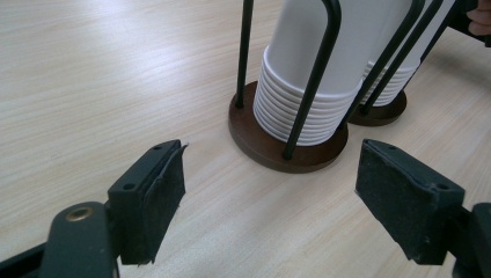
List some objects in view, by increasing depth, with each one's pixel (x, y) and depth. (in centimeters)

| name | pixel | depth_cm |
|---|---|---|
| white paper cup | [300, 29] | 14.6 |
| white paper cup | [418, 50] | 21.2 |

